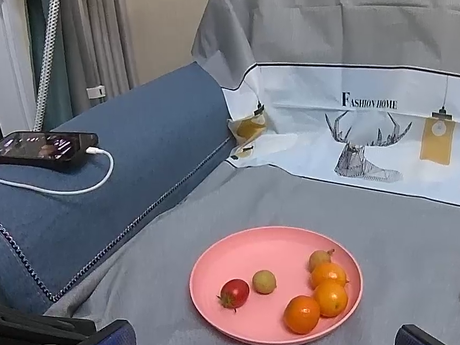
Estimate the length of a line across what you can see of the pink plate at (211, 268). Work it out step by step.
True span ≈ 19.6 cm
Opposite edges: (188, 287), (362, 287)
Span in the image = 362 − 188 = 174 px
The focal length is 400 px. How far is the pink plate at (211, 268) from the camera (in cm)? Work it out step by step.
Depth = focal length × true span ÷ span in the image = 400 × 19.6 ÷ 174 = 45.1 cm
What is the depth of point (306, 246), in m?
0.52
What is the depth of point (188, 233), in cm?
55.6
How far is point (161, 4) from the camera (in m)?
1.00
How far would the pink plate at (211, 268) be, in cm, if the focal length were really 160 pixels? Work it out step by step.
Depth = focal length × true span ÷ span in the image = 160 × 19.6 ÷ 174 = 18.0 cm
